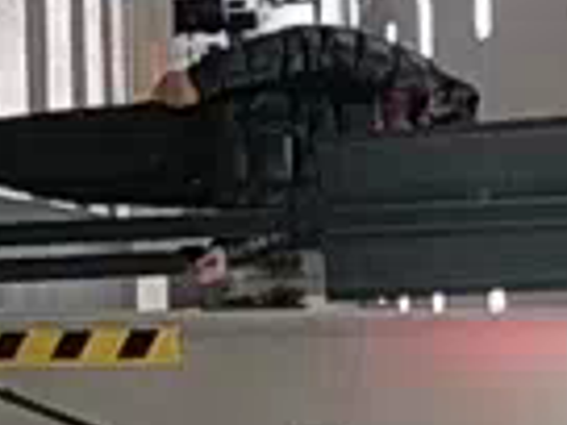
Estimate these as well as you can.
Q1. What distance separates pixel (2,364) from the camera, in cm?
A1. 252.1 centimeters from the camera.

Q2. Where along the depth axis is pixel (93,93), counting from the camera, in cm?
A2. I'd estimate 539.0 centimeters.

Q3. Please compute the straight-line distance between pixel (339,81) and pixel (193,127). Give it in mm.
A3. About 402 millimeters.

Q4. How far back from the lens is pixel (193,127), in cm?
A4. The depth is 241.1 centimeters.

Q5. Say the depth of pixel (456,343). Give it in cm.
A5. Approximately 252.9 centimeters.

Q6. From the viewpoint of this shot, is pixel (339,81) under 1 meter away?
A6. no

